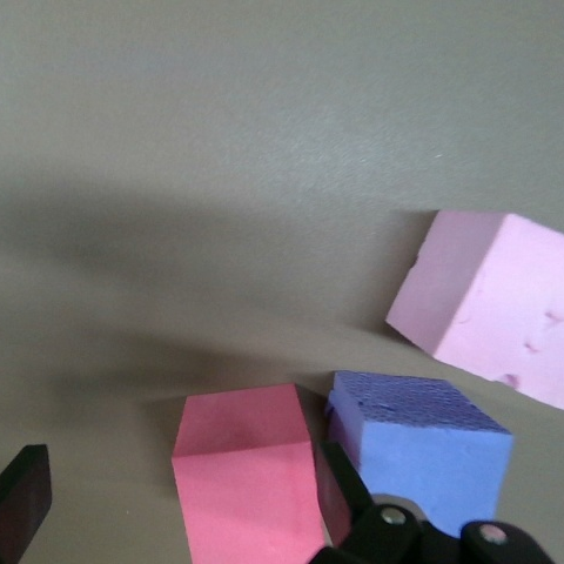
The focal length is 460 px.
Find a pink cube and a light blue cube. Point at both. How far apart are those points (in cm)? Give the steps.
Pink cube: at (491, 300), depth ≈ 17.2 cm
Light blue cube: at (421, 445), depth ≈ 18.5 cm
Offset in the image plane ≈ 6.4 cm
Depth offset = 18.5 − 17.2 = 1.3 cm
Total distance = √(offset in the image plane² + depth offset²) = √(6.4² + 1.3²) = 6.5 cm
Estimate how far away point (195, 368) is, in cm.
24.2
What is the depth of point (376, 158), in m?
0.22
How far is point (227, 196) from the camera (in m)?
0.22
